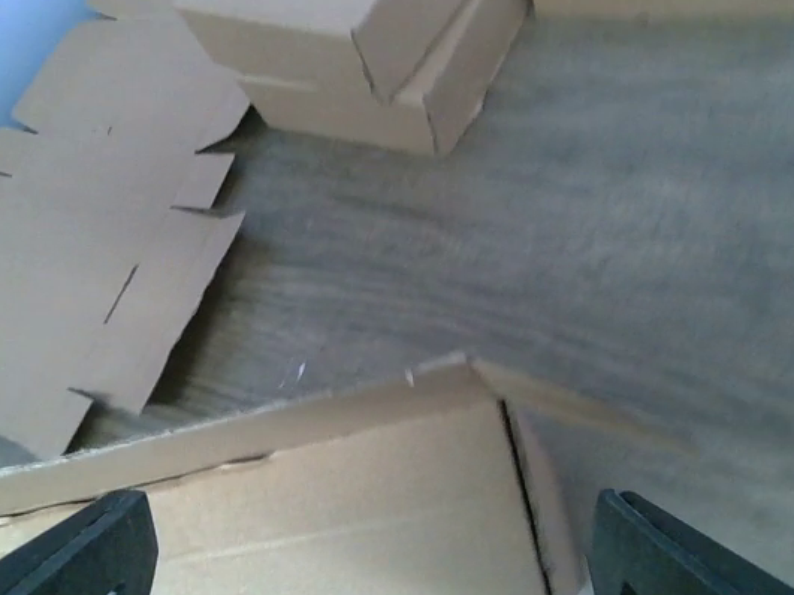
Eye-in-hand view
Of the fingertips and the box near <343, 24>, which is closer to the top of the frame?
the box near <343, 24>
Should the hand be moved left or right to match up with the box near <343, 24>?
left
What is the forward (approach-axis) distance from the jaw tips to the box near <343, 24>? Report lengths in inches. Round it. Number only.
13
